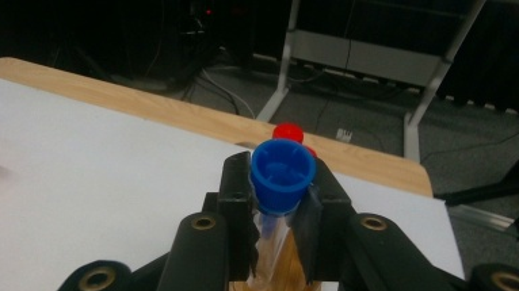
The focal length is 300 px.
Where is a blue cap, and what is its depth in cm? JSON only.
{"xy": [283, 165], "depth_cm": 9.5}
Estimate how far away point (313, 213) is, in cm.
7.8
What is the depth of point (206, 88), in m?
1.792
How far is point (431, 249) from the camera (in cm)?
29.1
